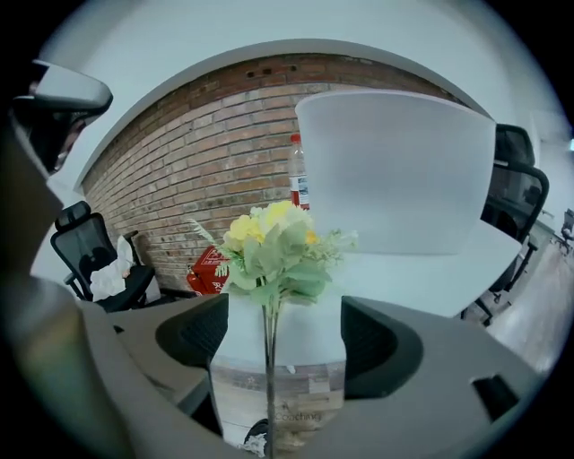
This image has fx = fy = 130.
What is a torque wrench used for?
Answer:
It is used to tighten a nut or bolt to a specific torque.
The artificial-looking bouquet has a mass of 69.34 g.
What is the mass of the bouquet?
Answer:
69.34 g
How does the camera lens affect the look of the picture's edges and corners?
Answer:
The wide fisheye-style lens curves straight lines near the edges and leaves the corners dark.
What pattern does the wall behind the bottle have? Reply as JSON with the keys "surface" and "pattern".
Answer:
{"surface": "wall", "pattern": "rows of bricks with pale mortar lines"}
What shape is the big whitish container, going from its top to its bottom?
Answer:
It has a wide top and sides that taper in towards a narrower bottom.
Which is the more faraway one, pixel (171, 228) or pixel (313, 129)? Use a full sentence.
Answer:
Comparing pixel (171, 228) with pixel (313, 129), the object at greater depth is pixel (171, 228).
